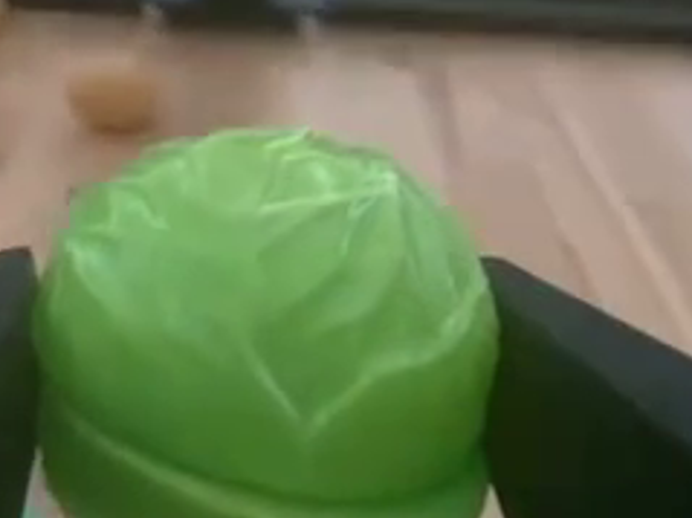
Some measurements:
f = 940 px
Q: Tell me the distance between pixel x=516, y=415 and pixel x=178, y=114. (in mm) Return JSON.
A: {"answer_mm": 469}
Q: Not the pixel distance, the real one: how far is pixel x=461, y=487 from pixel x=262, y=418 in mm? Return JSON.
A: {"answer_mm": 23}
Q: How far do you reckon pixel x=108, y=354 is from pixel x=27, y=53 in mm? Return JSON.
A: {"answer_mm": 537}
